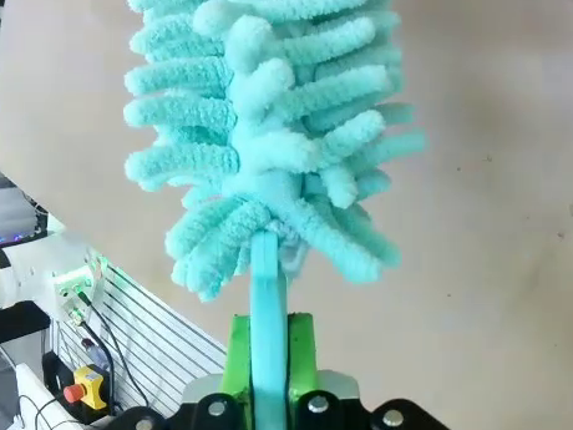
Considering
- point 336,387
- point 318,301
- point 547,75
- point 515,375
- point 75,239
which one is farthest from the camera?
point 75,239

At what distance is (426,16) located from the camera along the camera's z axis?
0.337 meters

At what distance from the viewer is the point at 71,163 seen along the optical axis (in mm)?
582

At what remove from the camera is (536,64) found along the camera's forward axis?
29.9 cm

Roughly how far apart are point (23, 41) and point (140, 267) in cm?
46.6

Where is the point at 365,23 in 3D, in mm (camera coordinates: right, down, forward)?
(21, -51, 112)

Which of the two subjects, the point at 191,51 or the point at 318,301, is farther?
the point at 318,301

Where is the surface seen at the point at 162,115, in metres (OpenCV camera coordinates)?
(-0.035, -0.028, 0.121)

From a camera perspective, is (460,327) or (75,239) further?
(75,239)

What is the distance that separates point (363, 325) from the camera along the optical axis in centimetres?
39.2

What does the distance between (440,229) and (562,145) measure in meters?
0.121

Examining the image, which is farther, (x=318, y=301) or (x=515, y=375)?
(x=318, y=301)

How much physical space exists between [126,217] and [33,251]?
0.264 metres

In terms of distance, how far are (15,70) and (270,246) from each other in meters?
0.758

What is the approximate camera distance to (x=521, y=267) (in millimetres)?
321

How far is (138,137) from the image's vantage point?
1.664ft

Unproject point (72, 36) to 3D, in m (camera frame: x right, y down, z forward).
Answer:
(-0.306, -0.260, 0.565)

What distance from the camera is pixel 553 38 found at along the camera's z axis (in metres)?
0.288

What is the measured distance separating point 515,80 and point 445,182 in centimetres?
10.0

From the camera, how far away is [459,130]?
0.336m

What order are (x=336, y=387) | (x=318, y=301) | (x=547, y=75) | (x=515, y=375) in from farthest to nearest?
1. (x=318, y=301)
2. (x=515, y=375)
3. (x=547, y=75)
4. (x=336, y=387)

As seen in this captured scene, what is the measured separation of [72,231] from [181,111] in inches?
21.78

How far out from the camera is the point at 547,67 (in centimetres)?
29.5
